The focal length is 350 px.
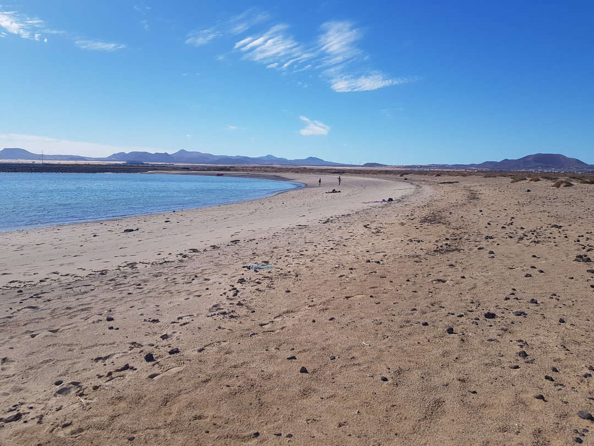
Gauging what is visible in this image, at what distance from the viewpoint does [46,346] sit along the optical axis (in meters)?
4.85

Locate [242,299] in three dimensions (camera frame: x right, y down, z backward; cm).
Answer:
(-99, 141, -642)

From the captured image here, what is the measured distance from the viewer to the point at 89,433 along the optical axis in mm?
3236

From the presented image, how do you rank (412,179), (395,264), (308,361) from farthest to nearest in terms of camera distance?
(412,179) → (395,264) → (308,361)

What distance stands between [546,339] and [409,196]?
77.1ft

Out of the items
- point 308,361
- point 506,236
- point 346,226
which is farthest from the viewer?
point 346,226

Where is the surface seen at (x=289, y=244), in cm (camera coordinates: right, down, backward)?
(-22, 69, -1097)

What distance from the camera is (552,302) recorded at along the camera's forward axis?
561 centimetres

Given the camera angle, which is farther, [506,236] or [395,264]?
[506,236]

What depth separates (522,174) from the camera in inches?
2228

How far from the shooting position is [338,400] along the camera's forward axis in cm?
356

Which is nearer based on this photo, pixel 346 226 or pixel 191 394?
pixel 191 394

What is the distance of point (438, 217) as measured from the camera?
15.0 metres

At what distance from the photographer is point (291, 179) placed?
219 ft

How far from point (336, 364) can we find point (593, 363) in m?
2.88

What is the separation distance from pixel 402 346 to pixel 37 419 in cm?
410

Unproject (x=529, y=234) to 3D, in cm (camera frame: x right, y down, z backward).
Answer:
(706, 34, -1058)

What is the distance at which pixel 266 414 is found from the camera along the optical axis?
3408 mm

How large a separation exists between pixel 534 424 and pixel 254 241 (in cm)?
942

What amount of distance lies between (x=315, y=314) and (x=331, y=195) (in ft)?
83.1

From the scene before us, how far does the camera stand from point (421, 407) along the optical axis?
340 cm

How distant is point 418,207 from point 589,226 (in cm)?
853

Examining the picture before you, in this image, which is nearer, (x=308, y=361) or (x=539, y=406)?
(x=539, y=406)
